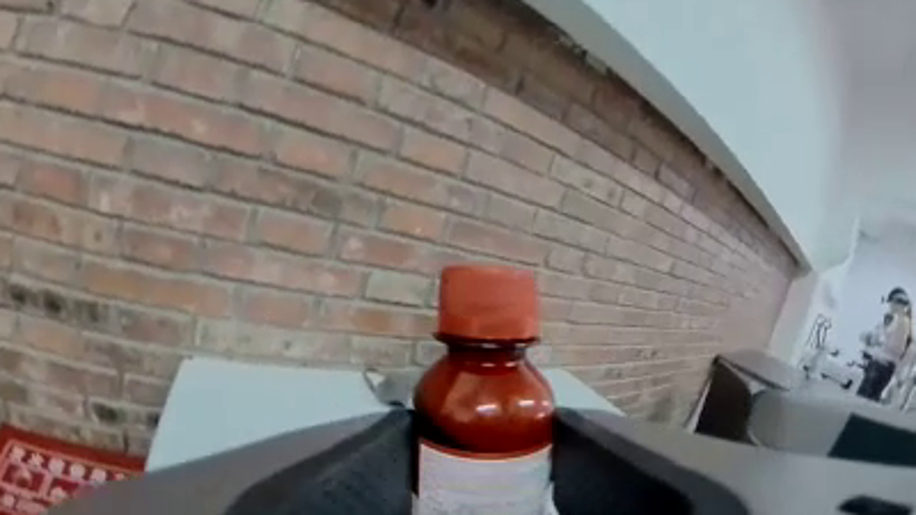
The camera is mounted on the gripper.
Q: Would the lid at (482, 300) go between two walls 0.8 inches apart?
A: no
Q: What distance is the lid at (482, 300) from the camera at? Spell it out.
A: four inches
